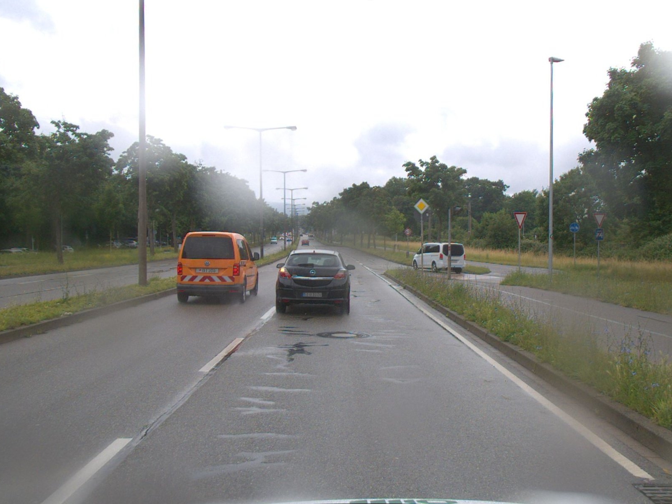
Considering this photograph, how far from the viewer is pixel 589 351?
7.39m

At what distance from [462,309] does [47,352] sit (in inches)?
333

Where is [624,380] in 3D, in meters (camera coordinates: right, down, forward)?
(2.81, 1.20, 6.49)

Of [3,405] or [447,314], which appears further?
[447,314]

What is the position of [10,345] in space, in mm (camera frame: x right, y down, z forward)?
(-4877, 1328, 10413)

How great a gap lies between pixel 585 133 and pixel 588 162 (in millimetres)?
3478

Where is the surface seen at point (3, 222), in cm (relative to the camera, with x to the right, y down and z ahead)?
(-3608, -302, 7556)

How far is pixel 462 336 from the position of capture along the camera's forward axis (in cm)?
1198

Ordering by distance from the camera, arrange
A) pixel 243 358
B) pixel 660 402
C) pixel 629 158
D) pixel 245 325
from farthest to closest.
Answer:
pixel 629 158
pixel 245 325
pixel 243 358
pixel 660 402

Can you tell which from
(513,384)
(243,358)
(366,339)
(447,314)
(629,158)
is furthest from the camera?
(629,158)

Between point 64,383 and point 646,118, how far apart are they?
94.6 ft

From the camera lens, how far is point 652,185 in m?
35.0

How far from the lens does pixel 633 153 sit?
32.2m

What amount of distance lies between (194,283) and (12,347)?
6.65m

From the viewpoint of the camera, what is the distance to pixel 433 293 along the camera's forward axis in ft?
62.9

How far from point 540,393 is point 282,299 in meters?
7.98

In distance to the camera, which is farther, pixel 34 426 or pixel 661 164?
pixel 661 164

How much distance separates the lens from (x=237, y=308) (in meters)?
16.6

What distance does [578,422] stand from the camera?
6012 millimetres

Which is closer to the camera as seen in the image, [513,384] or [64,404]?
[64,404]

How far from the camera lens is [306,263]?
14.4m

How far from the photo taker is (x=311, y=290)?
568 inches

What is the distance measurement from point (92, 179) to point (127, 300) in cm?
3347
